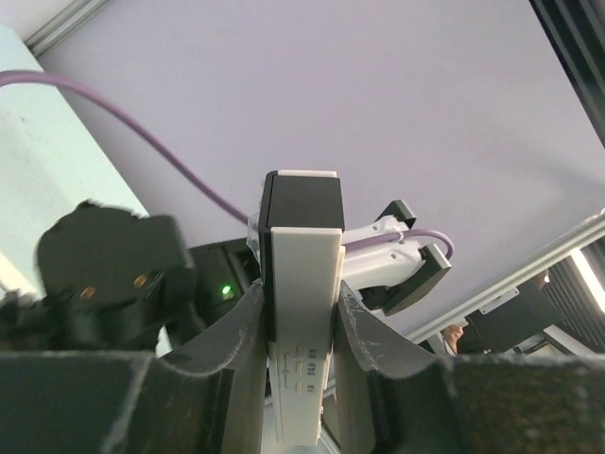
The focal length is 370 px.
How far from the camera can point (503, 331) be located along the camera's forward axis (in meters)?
0.98

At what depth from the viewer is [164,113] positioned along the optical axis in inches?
32.28

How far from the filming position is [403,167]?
2.734 feet

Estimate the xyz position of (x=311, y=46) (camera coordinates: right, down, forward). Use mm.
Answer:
(12, -392, 787)

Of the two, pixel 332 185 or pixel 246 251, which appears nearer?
pixel 332 185

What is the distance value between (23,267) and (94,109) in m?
0.51

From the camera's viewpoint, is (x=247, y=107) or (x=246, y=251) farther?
(x=247, y=107)

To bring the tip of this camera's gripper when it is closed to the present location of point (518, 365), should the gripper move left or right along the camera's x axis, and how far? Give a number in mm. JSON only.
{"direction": "right", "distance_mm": 21}

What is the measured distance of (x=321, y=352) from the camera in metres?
0.12

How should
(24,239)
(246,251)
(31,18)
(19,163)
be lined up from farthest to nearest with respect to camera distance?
1. (31,18)
2. (19,163)
3. (24,239)
4. (246,251)

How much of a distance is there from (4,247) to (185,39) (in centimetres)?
57.0

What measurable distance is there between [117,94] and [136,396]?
3.063ft

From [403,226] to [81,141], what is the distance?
65.5 cm

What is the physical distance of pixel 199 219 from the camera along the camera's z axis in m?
0.87

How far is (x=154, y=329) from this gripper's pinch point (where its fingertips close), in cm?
12.2

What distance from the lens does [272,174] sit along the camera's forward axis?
0.11 meters

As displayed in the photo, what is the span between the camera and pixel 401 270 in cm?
37.6

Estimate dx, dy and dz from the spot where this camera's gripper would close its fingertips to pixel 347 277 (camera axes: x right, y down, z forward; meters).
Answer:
(0.039, 0.025, 0.186)

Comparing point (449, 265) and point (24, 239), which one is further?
point (24, 239)

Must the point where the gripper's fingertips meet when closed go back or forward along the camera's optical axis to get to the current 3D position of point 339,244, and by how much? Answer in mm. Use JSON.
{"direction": "back", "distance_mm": 52}

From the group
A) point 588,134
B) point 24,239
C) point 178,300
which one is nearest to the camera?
point 178,300

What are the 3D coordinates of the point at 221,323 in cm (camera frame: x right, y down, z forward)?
(-2.2, 2.4, 9.7)

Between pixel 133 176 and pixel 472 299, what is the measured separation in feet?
2.77

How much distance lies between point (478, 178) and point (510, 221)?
13.1 centimetres

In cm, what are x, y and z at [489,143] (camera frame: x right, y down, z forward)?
(41.0, -19.3, 81.9)

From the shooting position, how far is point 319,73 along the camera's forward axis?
797 millimetres

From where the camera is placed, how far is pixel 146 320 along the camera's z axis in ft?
0.65
